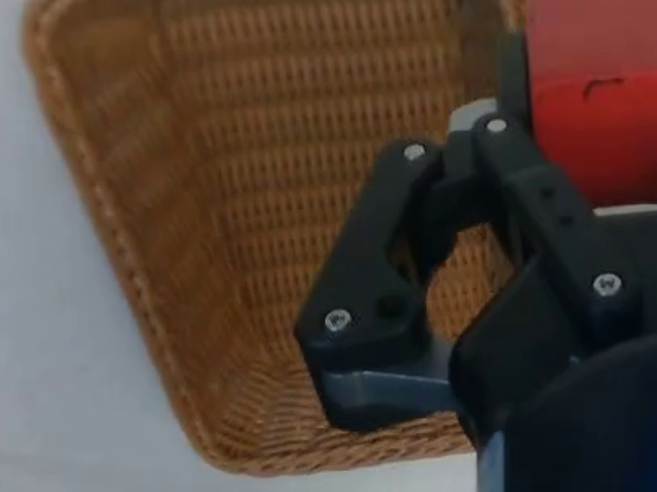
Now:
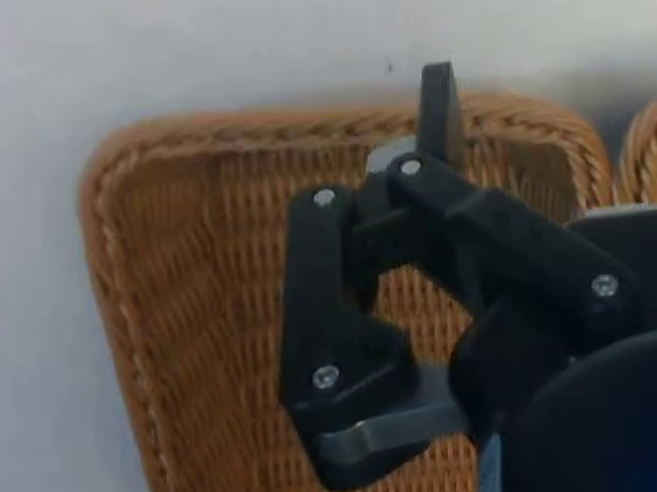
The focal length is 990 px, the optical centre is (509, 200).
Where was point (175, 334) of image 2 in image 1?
[136, 166]
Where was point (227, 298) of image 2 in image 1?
[187, 130]
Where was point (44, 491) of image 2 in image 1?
[43, 314]
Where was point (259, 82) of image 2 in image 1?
out of view
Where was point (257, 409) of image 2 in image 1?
[230, 233]
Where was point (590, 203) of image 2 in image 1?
[521, 24]
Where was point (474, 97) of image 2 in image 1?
out of view
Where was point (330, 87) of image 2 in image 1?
out of view
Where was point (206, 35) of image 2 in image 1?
out of view
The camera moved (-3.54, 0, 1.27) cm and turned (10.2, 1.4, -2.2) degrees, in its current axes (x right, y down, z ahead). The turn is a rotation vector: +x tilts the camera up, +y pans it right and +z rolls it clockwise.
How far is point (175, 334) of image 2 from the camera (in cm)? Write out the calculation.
Same point in image 1: (136, 166)
Lens distortion: small
Without the rotation = (136, 166) rotated by (-10.2, -1.4, 2.2) degrees = (103, 329)
Disparity in x = 103 - 175 = -72 px
Pixels from centre = 103 - 509 = -406 px
Depth = (focal length · move right - pixels from centre · move ahead) / disparity = (990 · (-3.54) - (-406) · 1.27) / (-72) = (-3504.6 - (-515.62)) / (-72) = -2988.98 / (-72) = 41.5 cm
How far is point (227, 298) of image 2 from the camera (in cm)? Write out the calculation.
Same point in image 1: (187, 130)
Lens distortion: small
Without the rotation = (187, 130) rotated by (-10.2, -1.4, 2.2) degrees = (159, 294)
Disparity in x = 159 - 227 = -68 px
Pixels from centre = 159 - 509 = -350 px
Depth = (focal length · move right - pixels from centre · move ahead) / disparity = (990 · (-3.54) - (-350) · 1.27) / (-68) = (-3504.6 - (-444.5)) / (-68) = -3060.1 / (-68) = 45.0 cm
